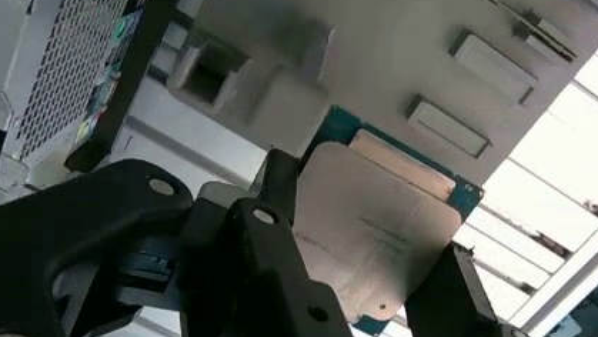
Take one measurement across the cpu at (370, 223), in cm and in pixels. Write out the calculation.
Physical span ≈ 4.2 cm
Edges: (300, 174), (431, 267)
Apparent span = sqrt((431 - 300)^2 + (267 - 174)^2) = 161 px
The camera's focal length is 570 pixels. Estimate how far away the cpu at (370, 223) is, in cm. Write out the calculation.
Depth = focal length * physical span / apparent span = 570 * 4.2 / 161 = 14.9 cm
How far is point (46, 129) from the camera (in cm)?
27.5
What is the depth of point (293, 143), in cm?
23.4
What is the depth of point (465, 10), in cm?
33.3
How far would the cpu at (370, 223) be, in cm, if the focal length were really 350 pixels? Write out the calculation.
Depth = focal length * physical span / apparent span = 350 * 4.2 / 161 = 9.1 cm
